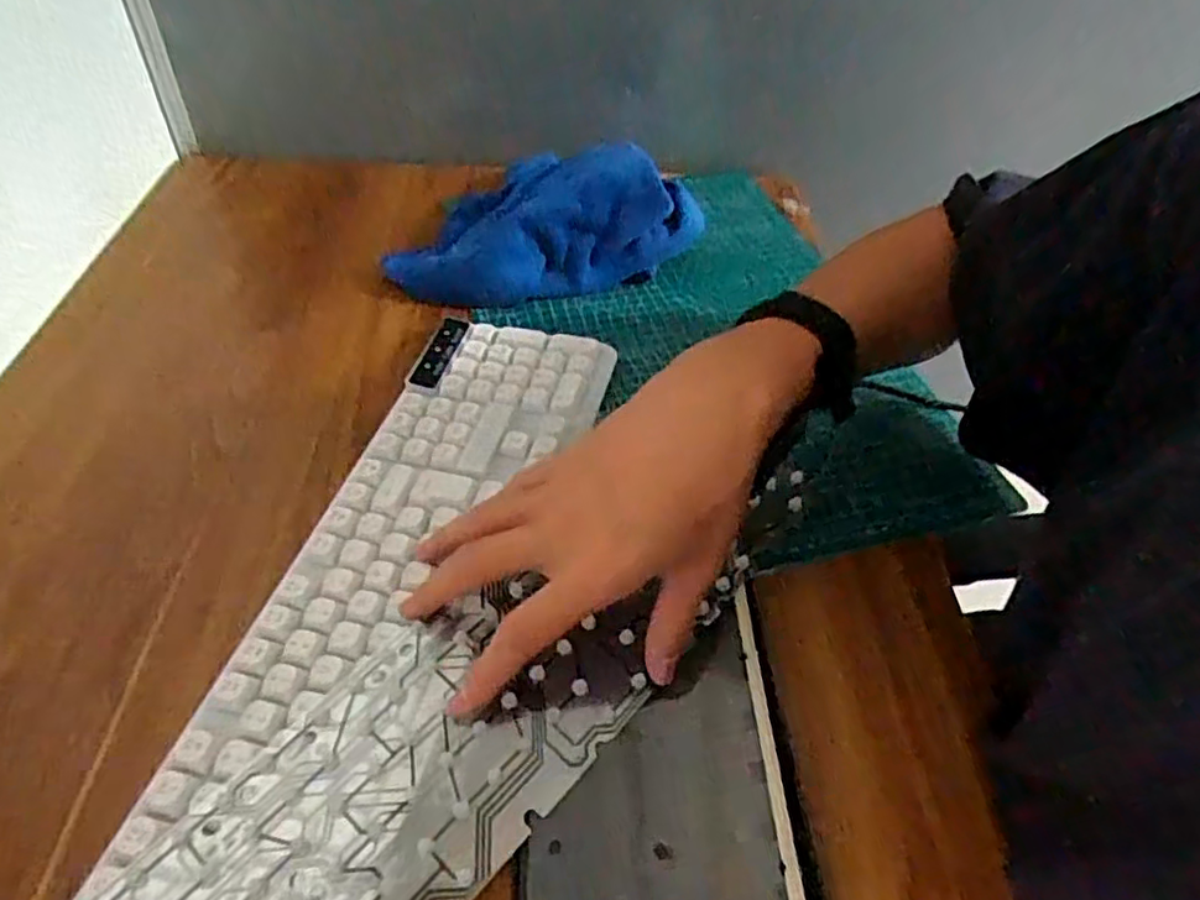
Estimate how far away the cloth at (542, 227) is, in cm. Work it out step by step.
Edges: (382, 261), (701, 211)
Actual span ≈ 25.5 cm
Span in the image = sqrt((701 - 382)^2 + (261 - 211)^2) = 323 px
Focal length ≈ 750 px
Distance = focal length * actual span / span in the image = 750 * 25.5 / 323 = 59.2 cm
